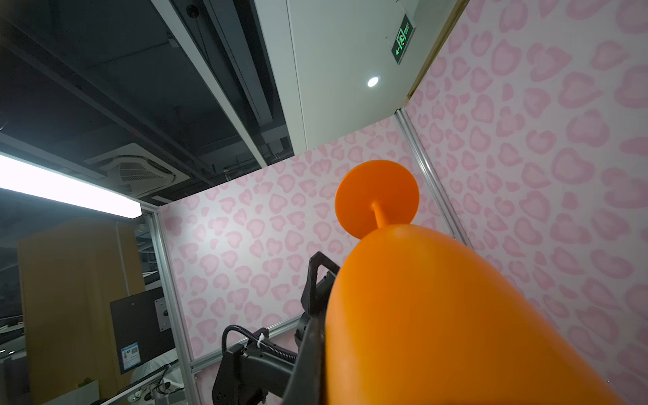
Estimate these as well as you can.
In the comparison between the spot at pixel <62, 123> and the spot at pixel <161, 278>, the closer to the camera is the spot at pixel <161, 278>.
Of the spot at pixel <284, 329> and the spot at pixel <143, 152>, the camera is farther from the spot at pixel <143, 152>.
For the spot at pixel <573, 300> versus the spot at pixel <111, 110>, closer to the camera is the spot at pixel <573, 300>.
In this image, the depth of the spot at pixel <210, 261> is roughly 83 cm.
